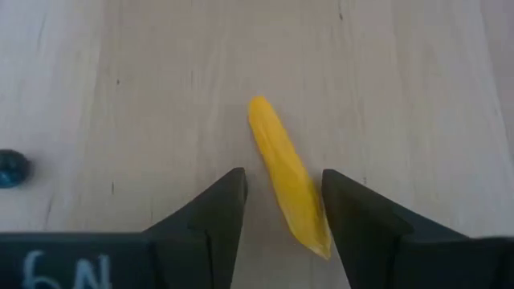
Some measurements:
lateral correction for the dark berry @ (12, 169): 10.1 cm left
required vertical fingertip shift to the dark berry @ (12, 169), wrist frame: 1.3 cm up
